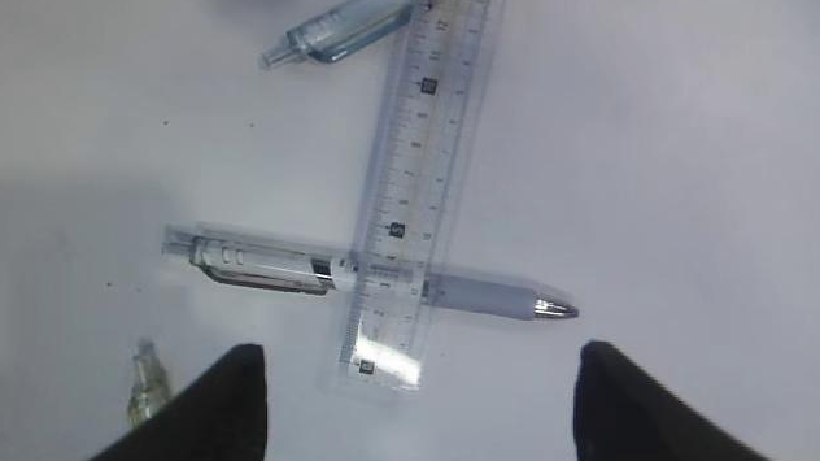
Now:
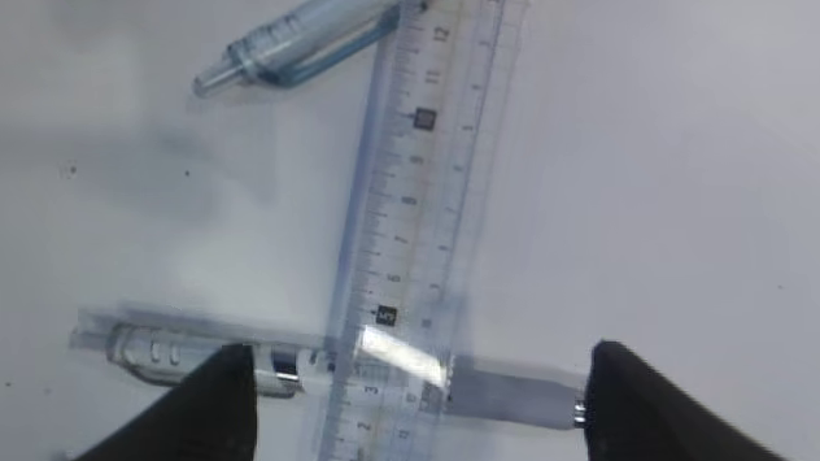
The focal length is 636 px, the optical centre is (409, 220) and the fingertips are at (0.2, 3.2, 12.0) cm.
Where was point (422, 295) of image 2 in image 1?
[424, 215]
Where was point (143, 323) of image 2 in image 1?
[214, 237]
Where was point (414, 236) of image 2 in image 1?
[419, 171]
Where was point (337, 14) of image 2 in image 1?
[368, 11]
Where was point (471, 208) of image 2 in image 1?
[462, 151]
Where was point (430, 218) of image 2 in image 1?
[430, 158]
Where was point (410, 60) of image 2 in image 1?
[419, 43]
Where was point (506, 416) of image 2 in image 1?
[485, 309]
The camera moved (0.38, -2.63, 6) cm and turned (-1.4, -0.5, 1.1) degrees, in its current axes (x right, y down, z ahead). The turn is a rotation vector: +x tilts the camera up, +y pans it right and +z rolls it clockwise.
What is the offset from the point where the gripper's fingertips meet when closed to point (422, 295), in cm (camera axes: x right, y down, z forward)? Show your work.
Same point in image 1: (424, 215)
Lens distortion: small
Without the rotation = (424, 215) rotated by (1.4, 0.5, -1.1) degrees = (429, 199)
Disparity in y = 199 - 295 = -96 px
Pixels from centre = 199 - 220 = -21 px
Depth = (focal length * move down - pixels from centre * move ahead) / disparity = (636 * (-2.63) - (-21) * 6) / (-96) = (-1672.68 - (-126)) / (-96) = -1546.68 / (-96) = 16.1 cm
Right of the camera = (x - centre x) * depth / focal length = (422 - 409) * 16.1 / 636 = 0.3 cm
Down from the camera = (y - centre y) * depth / focal length = (295 - 220) * 16.1 / 636 = 1.9 cm
From the fingertips = (right, down, depth) - fingertips = (0.3, 1.9, 16.1) - (0.2, 3.2, 12.0) = (0.1, -1.3, 4.1) cm
Would the fingertips close on that exact spot? no
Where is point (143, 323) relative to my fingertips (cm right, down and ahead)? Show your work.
Same point in image 1: (214, 237)
Lens distortion: small
Without the rotation = (214, 237) rotated by (1.4, 0.5, -1.1) degrees = (220, 225)
Disparity in y = 225 - 323 = -98 px
Pixels from centre = 225 - 220 = 5 px
Depth = (focal length * move down - pixels from centre * move ahead) / disparity = (636 * (-2.63) - 5 * 6) / (-98) = (-1672.68 - 30) / (-98) = -1702.68 / (-98) = 17.4 cm
Right of the camera = (x - centre x) * depth / focal length = (143 - 409) * 17.4 / 636 = -7.3 cm
Down from the camera = (y - centre y) * depth / focal length = (323 - 220) * 17.4 / 636 = 2.8 cm
From the fingertips = (right, down, depth) - fingertips = (-7.3, 2.8, 17.4) - (0.2, 3.2, 12.0) = (-7.5, -0.4, 5.4) cm
Would the fingertips close on that exact spot? no
